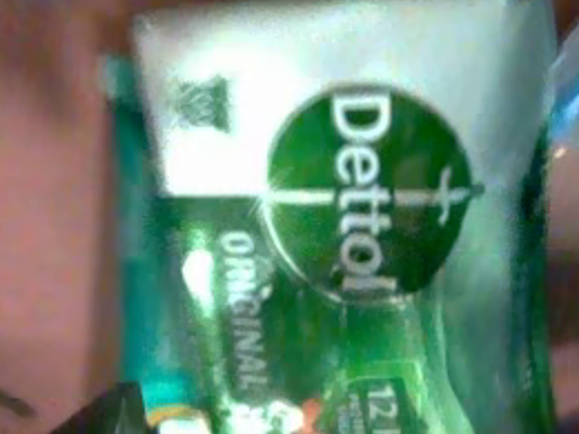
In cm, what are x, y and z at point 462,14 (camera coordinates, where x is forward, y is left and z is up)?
(8.3, -2.1, 2.4)

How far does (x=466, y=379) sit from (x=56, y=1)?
88 mm

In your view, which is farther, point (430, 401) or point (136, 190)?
point (136, 190)

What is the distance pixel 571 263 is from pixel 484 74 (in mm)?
62

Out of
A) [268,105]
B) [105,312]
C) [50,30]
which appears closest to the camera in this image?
[268,105]

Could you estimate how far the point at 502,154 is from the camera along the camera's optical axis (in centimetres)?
8.8

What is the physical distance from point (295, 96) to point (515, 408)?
2.08 inches

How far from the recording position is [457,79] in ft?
0.279

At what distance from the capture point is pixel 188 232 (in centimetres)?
9.9

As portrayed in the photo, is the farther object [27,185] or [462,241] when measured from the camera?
[27,185]

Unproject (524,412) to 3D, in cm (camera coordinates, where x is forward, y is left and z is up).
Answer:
(10.1, -3.3, -2.7)

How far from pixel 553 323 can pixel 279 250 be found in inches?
2.73

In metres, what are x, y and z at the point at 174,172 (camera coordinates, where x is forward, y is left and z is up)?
(0.097, 0.015, 0.006)

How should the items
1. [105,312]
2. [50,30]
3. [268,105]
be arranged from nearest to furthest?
[268,105] < [50,30] < [105,312]

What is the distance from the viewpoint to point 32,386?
159 millimetres

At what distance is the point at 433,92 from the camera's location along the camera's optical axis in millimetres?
86

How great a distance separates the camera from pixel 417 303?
9.5 centimetres

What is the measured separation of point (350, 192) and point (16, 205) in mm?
76

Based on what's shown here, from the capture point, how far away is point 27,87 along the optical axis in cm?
12.8

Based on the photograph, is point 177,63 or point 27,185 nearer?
point 177,63

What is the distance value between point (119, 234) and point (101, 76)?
2.9cm

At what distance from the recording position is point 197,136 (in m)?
0.095

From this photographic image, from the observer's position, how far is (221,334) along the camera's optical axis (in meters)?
0.104
